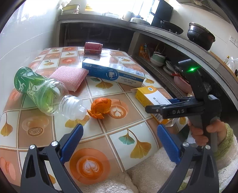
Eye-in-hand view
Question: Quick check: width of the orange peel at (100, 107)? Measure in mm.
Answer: 38 mm

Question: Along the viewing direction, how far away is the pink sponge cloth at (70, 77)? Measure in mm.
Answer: 200 mm

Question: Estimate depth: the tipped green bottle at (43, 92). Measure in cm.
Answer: 11.0 cm

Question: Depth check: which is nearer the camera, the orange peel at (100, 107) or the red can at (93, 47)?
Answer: The orange peel

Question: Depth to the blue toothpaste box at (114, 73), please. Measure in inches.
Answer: 10.5 in

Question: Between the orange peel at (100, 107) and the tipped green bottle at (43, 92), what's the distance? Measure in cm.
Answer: 11.2 cm

